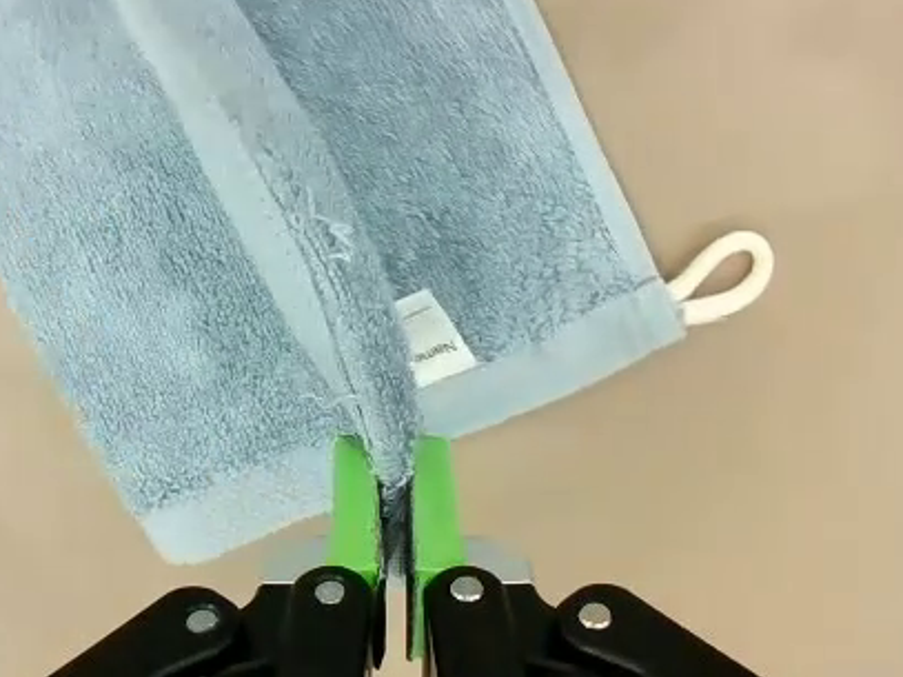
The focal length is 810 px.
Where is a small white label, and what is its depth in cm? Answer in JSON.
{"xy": [442, 356], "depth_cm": 22.5}
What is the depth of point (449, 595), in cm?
10.0
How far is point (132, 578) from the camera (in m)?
0.262
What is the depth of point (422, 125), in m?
0.208
